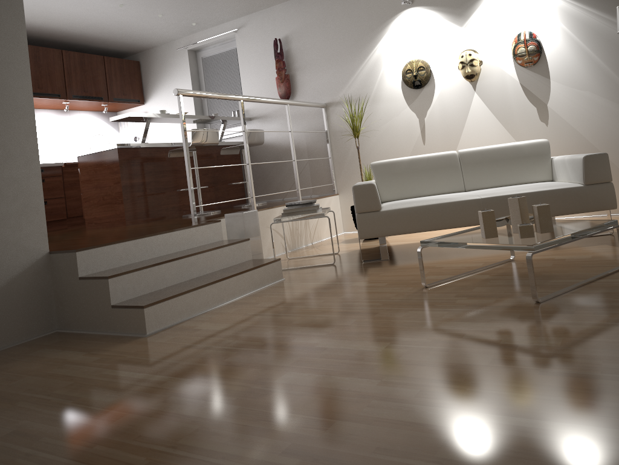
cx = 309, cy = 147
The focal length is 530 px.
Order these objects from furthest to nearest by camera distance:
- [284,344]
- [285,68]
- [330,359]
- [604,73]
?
[285,68] → [604,73] → [284,344] → [330,359]

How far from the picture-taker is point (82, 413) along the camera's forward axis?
1.76m

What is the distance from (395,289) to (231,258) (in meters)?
1.22

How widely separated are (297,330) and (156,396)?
734 millimetres

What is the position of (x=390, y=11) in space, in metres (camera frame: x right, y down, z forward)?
(0.87, -1.45, 5.66)

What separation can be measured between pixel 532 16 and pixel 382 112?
173cm

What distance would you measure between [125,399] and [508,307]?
158 cm

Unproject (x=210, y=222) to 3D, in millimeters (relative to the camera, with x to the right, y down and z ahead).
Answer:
(-722, 543, 3844)

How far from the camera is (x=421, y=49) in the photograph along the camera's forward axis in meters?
5.49

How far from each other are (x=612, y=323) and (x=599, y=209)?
1.89 metres

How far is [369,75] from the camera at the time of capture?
19.0 feet

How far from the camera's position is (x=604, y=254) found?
10.2ft

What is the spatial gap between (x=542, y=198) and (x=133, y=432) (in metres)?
3.02

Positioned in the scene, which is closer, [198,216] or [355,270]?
[355,270]

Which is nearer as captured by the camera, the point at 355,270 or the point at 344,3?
the point at 355,270

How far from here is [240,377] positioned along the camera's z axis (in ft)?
6.21

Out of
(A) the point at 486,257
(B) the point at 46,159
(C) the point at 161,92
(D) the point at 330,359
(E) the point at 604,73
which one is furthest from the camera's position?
(C) the point at 161,92

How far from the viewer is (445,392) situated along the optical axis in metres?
1.55

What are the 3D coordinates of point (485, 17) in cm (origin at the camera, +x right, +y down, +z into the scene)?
(171, -126, 514)

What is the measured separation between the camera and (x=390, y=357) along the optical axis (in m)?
1.89

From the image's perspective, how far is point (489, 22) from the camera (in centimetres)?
512

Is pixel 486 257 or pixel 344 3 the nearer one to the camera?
pixel 486 257

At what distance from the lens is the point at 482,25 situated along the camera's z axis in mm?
5159
